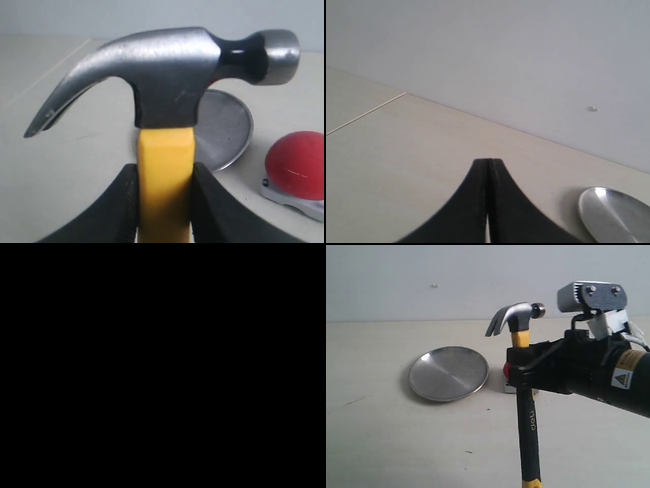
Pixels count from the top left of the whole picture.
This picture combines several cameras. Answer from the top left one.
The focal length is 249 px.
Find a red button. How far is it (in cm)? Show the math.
Position in the image: (298, 163)
Endpoints: (292, 132), (292, 206)
Apparent size = 206 − 132 = 74 px
Physical size ≈ 8.6 cm
Depth = focal length × physical size ÷ apparent size = 249 × 8.6 ÷ 74 = 28.9 cm
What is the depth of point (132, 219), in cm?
9.8
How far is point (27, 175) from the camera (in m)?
0.491
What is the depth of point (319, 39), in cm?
48.4
